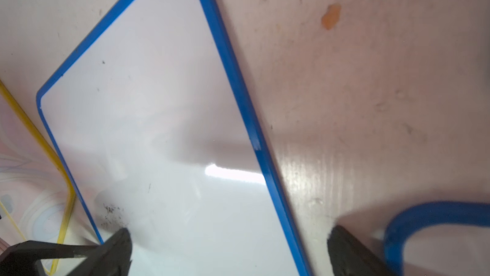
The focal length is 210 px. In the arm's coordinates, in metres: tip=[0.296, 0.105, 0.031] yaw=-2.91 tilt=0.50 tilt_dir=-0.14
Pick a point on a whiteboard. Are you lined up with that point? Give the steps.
Whiteboard: pixel (155, 112)
Where the gripper would land: (256, 202)
Gap right in the picture ≈ -0.070 m
Gap up in the picture ≈ 0.043 m
Picture right, in the arm's axes = (cos(yaw), sin(yaw)) = (cos(-2.91), sin(-2.91)) = (-0.973, -0.230)
Picture up, in the arm's axes = (-sin(yaw), cos(yaw)) = (0.230, -0.973)
Move = gap right * picture right + gap up * picture up = -0.070 * (-0.973, -0.230) + 0.043 * (0.230, -0.973) = (0.078, -0.026) m
Goal = tip + move = (0.296, 0.105) + (0.078, -0.026) = (0.374, 0.079) m
Length of the move = sqrt(0.078^2 + (-0.026)^2) = 0.082 m
Lined up (within 0.02 m)? 0.082 >= 0.02, so no
